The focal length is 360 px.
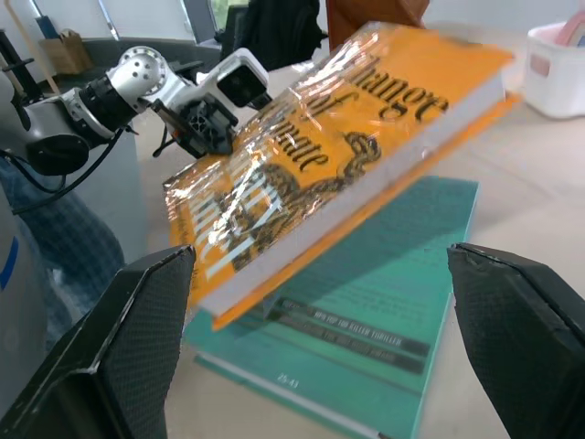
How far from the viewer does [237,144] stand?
35.1 cm

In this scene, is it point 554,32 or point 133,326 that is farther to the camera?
point 554,32

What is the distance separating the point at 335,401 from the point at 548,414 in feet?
0.509

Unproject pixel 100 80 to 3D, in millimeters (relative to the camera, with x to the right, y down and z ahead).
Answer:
(-210, -155, 399)

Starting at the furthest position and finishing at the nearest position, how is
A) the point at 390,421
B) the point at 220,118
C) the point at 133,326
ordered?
the point at 220,118, the point at 390,421, the point at 133,326

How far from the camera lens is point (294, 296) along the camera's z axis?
0.263 metres

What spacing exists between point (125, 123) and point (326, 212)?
31.6 centimetres

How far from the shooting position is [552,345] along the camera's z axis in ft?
0.201

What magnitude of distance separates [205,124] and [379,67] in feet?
0.572

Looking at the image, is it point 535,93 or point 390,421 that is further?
point 535,93

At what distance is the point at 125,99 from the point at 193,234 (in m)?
0.214

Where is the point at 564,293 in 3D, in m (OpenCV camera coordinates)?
(0.052, 0.014, 0.067)

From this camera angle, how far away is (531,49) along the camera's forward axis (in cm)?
42.3

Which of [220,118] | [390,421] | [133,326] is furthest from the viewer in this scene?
[220,118]

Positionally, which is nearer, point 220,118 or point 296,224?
point 296,224

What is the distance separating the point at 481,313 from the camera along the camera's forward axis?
8.3 cm

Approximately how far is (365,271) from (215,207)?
128mm

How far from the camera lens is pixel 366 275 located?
265 mm

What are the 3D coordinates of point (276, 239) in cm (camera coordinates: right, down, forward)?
(-0.7, 1.2, 22.0)

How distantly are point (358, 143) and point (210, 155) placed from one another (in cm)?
18.2

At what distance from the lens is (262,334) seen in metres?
0.246

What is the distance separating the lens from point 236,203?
27.6cm

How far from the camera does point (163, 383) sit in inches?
2.94
